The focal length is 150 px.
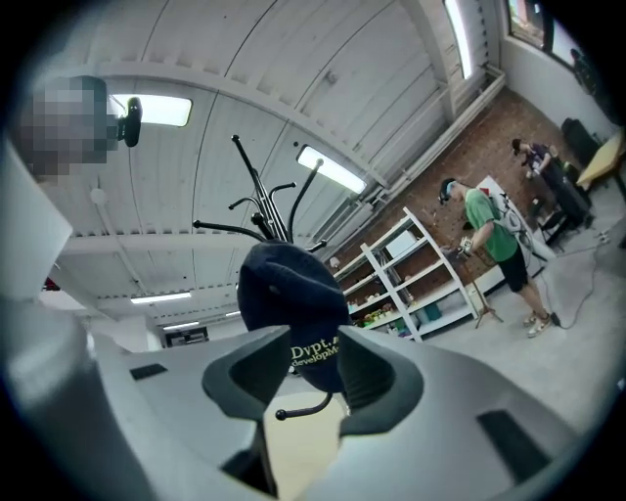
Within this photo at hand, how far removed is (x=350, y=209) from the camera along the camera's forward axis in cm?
279.9

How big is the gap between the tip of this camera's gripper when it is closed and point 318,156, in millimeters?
1613

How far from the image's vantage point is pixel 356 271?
345.7 centimetres

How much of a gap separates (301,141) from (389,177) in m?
2.102

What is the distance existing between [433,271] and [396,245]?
3.162 ft

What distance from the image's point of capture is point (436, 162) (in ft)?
6.839

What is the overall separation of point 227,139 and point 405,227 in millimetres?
2823

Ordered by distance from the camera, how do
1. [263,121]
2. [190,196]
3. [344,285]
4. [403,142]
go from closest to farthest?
1. [263,121]
2. [190,196]
3. [403,142]
4. [344,285]

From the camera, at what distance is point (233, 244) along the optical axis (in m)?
2.170

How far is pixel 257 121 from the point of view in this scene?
1.104 m

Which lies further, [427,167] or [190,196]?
[427,167]

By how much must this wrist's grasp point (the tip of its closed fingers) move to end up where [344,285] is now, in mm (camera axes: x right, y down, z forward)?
(785, 726, 3582)

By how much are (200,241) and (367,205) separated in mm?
2926

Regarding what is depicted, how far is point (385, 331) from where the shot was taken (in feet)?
9.059

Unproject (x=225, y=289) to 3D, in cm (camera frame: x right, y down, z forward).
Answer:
(-246.4, 95.7, 371.1)

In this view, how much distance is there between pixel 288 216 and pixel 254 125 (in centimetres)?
152.1

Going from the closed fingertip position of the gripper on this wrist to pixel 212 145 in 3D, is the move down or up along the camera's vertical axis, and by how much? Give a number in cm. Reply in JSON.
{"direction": "up", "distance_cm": 112.3}

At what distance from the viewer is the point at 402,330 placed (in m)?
2.275

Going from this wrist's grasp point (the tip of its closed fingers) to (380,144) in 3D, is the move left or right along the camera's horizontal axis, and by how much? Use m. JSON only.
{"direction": "right", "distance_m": 1.027}

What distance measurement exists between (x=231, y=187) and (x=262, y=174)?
0.413m

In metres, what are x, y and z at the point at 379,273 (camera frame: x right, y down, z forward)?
(1.109, 0.323, 2.411)

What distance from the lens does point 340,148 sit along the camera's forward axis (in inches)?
60.60

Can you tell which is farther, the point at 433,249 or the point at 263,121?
the point at 433,249

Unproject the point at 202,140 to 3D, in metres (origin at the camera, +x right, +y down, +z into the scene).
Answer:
(-1.053, -1.083, 0.999)

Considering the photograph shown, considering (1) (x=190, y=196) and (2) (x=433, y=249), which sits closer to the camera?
(1) (x=190, y=196)

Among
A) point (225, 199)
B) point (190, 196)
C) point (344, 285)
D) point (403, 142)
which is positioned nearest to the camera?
point (190, 196)

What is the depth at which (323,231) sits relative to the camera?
3.130m
